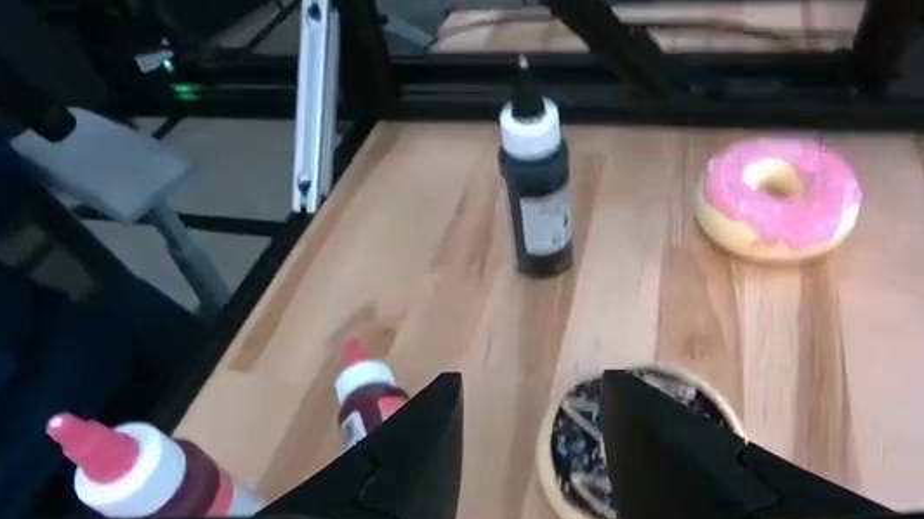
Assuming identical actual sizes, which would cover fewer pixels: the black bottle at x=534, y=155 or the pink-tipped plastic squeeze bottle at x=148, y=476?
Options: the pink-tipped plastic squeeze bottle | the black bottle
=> the black bottle
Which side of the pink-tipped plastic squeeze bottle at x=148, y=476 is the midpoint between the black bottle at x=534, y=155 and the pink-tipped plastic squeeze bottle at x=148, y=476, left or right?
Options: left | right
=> right
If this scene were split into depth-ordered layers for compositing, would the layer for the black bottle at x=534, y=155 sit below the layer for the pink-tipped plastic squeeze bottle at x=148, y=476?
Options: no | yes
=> yes
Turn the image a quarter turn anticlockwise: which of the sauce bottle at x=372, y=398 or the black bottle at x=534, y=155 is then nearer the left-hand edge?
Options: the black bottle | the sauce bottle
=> the black bottle
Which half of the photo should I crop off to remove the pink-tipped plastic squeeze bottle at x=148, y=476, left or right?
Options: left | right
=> left
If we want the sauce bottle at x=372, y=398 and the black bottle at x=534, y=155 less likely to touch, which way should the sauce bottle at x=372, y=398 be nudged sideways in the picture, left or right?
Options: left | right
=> left
